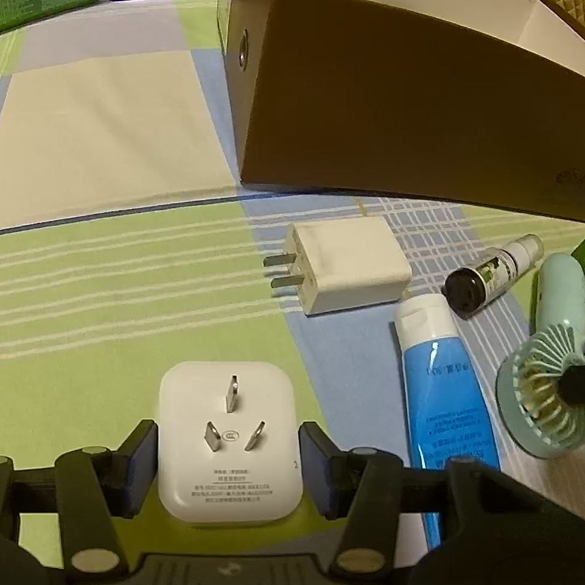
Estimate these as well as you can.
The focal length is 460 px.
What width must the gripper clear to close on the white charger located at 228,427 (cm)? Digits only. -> 4.4
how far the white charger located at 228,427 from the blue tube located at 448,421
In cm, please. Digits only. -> 10.0
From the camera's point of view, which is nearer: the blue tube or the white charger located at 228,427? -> white charger
